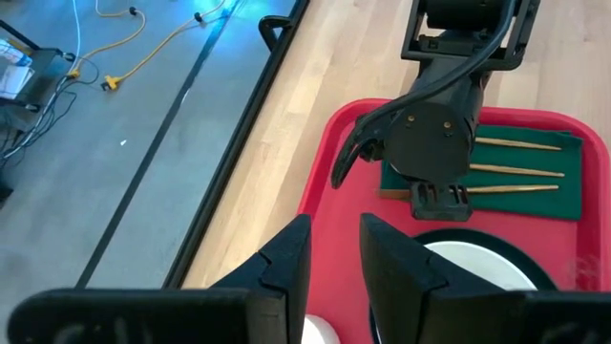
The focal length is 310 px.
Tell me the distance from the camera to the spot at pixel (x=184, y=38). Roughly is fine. Roughly 2.3 metres
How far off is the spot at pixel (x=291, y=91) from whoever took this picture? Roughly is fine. Roughly 0.6 metres
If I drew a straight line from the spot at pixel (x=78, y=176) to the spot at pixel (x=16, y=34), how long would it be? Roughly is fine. Roughly 1.5 metres
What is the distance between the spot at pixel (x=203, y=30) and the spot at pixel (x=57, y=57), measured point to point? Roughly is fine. Roughly 1.4 metres
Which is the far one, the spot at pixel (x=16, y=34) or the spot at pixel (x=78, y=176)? The spot at pixel (x=16, y=34)
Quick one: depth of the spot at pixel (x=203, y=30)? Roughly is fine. Roughly 2.2 metres
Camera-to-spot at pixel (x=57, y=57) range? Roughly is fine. Roughly 2.5 metres
